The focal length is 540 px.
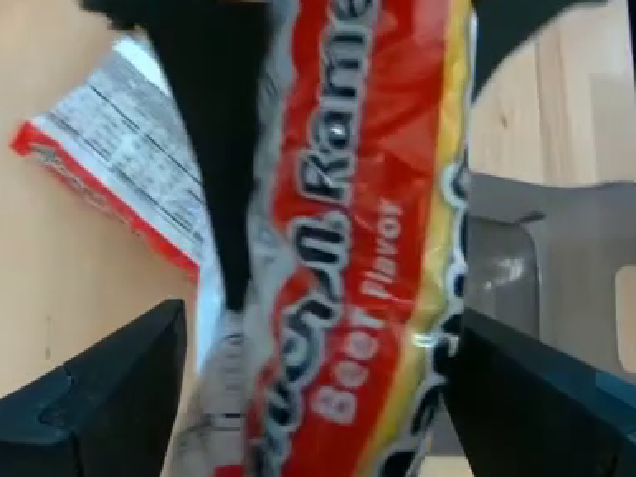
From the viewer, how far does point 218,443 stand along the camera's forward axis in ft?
0.316

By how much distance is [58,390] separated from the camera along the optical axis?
65 mm

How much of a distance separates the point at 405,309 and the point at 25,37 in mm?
277

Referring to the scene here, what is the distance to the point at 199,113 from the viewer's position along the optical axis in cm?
10.2

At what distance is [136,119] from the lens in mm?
259

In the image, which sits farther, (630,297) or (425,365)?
(630,297)

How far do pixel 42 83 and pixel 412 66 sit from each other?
250mm

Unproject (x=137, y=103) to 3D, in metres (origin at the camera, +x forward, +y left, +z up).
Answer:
(0.260, 0.091, 0.068)

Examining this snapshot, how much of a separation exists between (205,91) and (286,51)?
0.062 feet

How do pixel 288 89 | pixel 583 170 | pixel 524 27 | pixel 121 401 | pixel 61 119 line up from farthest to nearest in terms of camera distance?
1. pixel 583 170
2. pixel 61 119
3. pixel 524 27
4. pixel 288 89
5. pixel 121 401

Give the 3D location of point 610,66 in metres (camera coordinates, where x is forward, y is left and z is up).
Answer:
(0.426, -0.220, 0.130)

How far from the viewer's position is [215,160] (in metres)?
0.106

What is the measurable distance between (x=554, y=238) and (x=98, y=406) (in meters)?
0.376

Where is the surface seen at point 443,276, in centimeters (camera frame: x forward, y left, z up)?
(8.4, -1.9, -0.6)

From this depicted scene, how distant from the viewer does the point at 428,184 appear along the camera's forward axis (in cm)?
8.4

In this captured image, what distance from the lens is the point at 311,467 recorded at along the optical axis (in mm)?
86

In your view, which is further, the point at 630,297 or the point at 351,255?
the point at 630,297

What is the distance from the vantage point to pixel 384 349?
0.084 metres

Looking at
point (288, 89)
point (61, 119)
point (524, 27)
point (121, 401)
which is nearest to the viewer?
point (121, 401)

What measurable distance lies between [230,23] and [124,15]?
0.062 feet

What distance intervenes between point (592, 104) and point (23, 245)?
396 mm

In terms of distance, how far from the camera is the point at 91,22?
0.283 metres

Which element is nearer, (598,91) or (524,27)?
(524,27)
